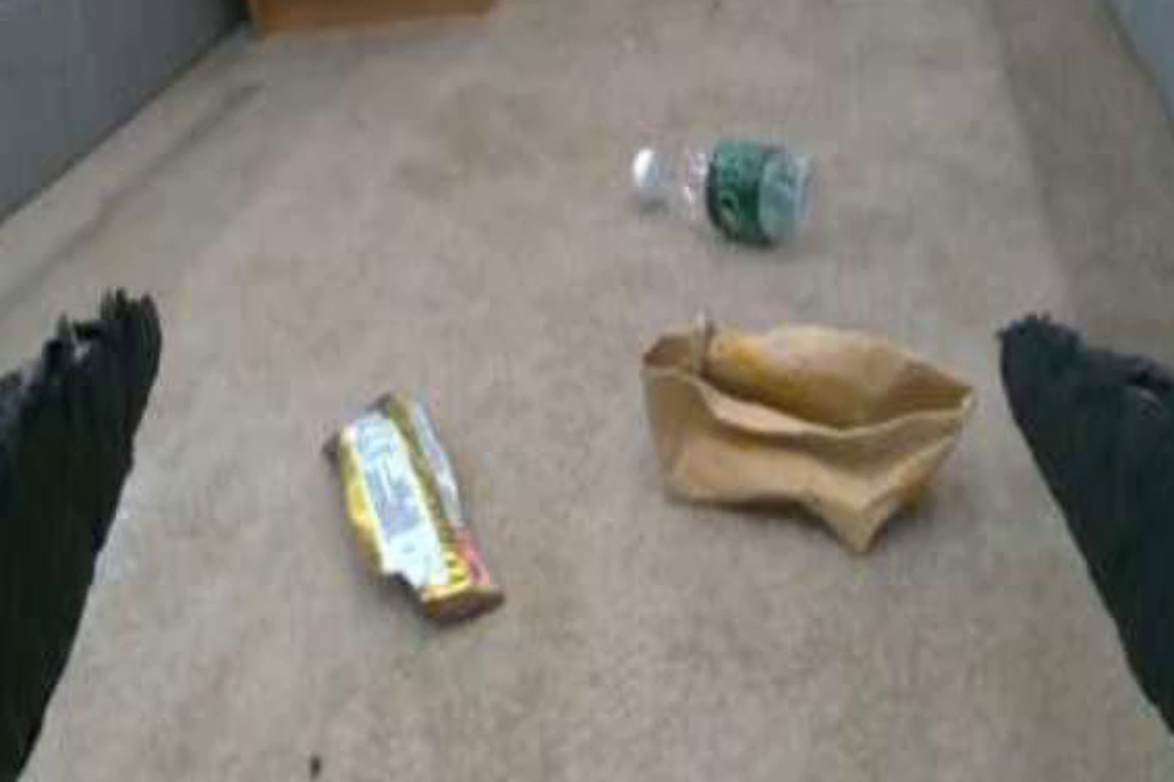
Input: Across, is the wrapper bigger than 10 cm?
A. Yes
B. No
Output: B
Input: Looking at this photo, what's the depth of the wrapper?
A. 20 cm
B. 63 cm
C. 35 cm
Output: B
